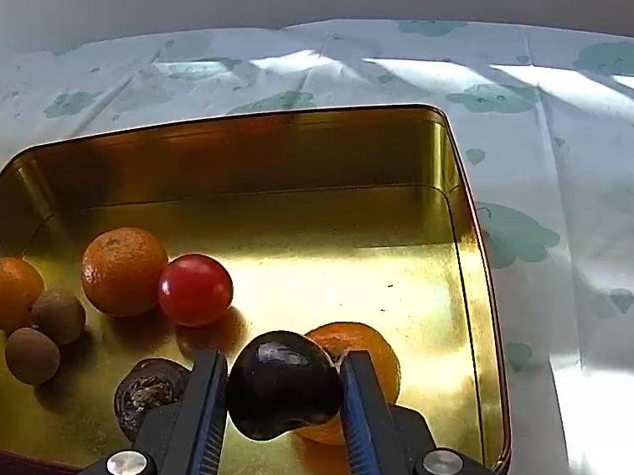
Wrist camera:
Using screen coordinates where y increases downward, is the dy needed to move a cursor from the smooth dark fruit at [282, 377] to the red tomato at [193, 286] positive or negative?
Answer: Negative
Splitting the image down the middle, would the left piece hold less or more of the red tomato at [193, 286] than the right piece?
Answer: More
To make 'the smooth dark fruit at [282, 377] is ___ the camera than the small brown round fruit at [31, 354]' false, which would you put in the blank, farther from or closer to?
Answer: Farther from
Picture a shutter sliding down over the image from the top. Which gets covered first: the red tomato at [193, 286] or the smooth dark fruit at [282, 377]?
Answer: The red tomato
Moving the small brown round fruit at [31, 354] and the smooth dark fruit at [282, 377] only sideways so that one eclipses the other as seen from the camera, which does the eclipsing, the smooth dark fruit at [282, 377] or the small brown round fruit at [31, 354]?
Answer: The smooth dark fruit
